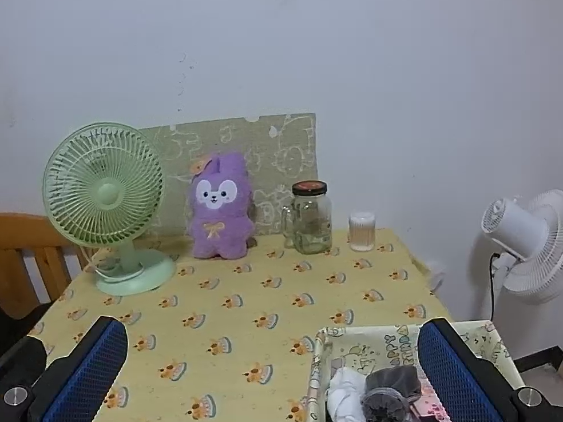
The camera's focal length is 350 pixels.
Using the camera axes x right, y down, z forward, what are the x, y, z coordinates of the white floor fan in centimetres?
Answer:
62.7, 3.5, 63.9
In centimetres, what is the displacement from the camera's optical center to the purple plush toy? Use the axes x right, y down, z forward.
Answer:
-10.2, 1.4, 71.9
